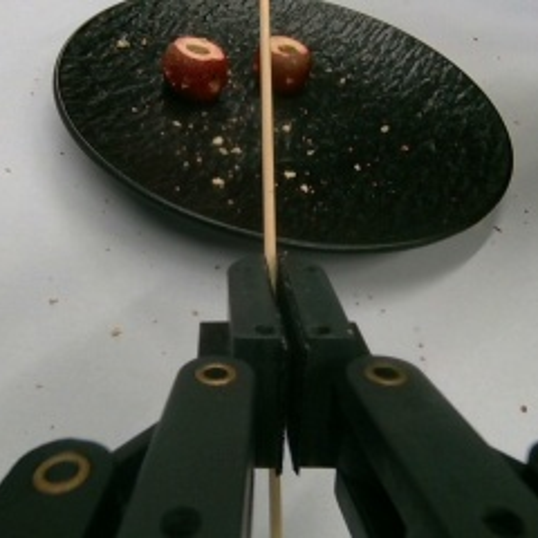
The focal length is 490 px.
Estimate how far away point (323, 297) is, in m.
0.083
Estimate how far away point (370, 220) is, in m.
0.181
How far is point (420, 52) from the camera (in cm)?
27.0
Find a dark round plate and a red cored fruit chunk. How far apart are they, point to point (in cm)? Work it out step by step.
Dark round plate: pixel (395, 149), depth ≈ 22.4 cm
Red cored fruit chunk: pixel (193, 59), depth ≈ 21.3 cm
Offset in the image plane ≈ 9.9 cm
Depth offset = 22.4 - 21.3 = 1.1 cm
Straight-line distance = sqrt(offset in the image plane^2 + depth offset^2) = sqrt(9.9^2 + 1.1^2) = 10.0 cm
